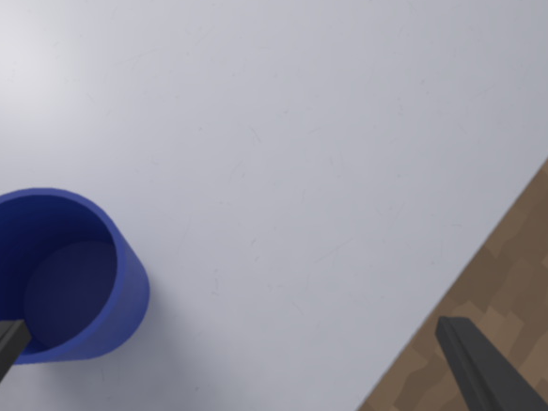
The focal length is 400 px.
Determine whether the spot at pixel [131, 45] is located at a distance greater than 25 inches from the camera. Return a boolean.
false
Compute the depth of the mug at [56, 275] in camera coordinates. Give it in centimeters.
21.7 centimeters
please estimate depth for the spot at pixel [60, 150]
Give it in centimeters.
24.5 centimeters
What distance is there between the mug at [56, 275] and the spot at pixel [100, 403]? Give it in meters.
0.071 meters
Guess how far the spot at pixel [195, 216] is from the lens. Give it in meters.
0.245 meters
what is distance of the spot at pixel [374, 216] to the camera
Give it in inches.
10.4 inches
